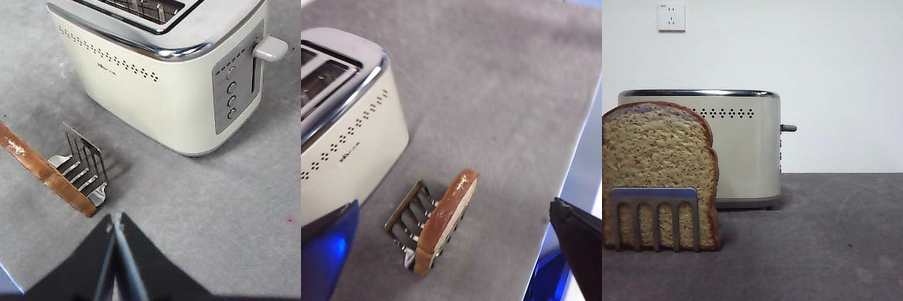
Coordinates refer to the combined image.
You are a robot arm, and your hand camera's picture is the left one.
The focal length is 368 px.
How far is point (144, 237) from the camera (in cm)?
10.9
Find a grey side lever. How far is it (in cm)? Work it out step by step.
Pixel: (269, 48)
Opposite edges: (257, 45), (285, 54)
Apparent size = sqrt((285 - 257)^2 + (54 - 45)^2) = 29 px
Actual size ≈ 2.8 cm
Distance = focal length * actual size / apparent size = 368 * 2.8 / 29 = 35.5 cm
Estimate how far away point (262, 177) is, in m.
0.437
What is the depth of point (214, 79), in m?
0.364
